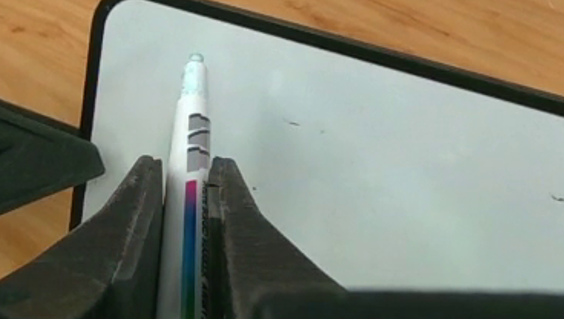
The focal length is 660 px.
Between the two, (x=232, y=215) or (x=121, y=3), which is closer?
(x=232, y=215)

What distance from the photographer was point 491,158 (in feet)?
0.741

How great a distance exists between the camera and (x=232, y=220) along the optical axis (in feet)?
0.346

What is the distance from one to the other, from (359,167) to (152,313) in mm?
145

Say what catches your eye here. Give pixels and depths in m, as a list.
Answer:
- white marker (189,187): 0.132 m

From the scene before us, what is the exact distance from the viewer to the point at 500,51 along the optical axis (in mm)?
483

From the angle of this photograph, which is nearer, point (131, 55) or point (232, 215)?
point (232, 215)

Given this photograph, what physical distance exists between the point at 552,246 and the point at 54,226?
11.13 inches

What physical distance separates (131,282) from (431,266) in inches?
7.06

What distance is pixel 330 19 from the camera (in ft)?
1.613

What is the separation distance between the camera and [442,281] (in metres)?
0.247

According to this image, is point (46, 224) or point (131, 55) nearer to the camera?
point (131, 55)

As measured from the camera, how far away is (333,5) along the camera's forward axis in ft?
1.642

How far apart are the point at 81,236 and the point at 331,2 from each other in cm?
43.1

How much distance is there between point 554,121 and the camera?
0.216 m

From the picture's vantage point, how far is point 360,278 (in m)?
0.256

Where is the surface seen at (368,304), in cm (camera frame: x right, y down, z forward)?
(0.4, 0.7, 3.6)

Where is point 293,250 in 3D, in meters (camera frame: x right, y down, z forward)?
(0.001, 0.013, 0.095)
